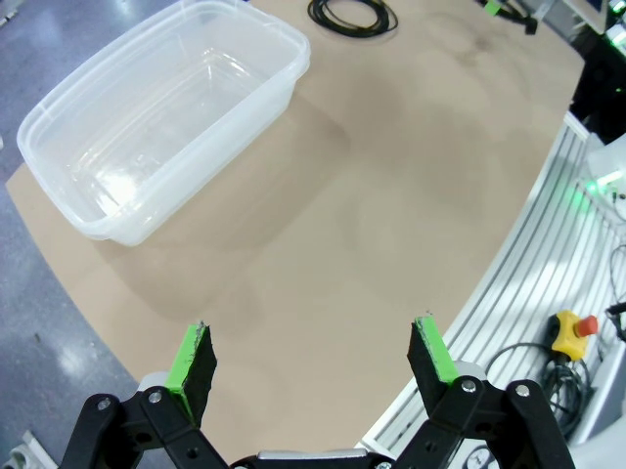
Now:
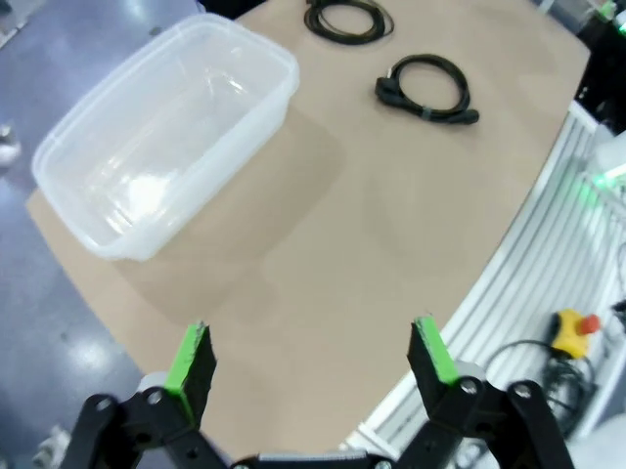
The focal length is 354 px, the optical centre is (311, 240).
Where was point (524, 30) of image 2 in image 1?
[522, 37]
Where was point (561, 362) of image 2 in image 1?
[560, 364]
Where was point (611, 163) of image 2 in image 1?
[603, 170]
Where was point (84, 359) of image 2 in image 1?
[58, 361]
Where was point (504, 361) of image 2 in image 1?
[503, 363]
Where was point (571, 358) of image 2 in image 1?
[569, 360]
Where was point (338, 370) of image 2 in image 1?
[344, 371]
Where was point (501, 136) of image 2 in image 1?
[503, 135]
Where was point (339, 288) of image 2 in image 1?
[345, 282]
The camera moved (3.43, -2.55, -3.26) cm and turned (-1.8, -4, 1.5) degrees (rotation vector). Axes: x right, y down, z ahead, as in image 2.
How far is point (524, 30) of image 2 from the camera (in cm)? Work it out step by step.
Match in image 1: (522, 37)
Lens distortion: too large to triangulate
Estimated depth ~ 62.7 cm
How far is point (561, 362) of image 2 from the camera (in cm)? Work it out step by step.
Match in image 1: (560, 364)
Lens distortion: too large to triangulate
Estimated depth ~ 53.9 cm
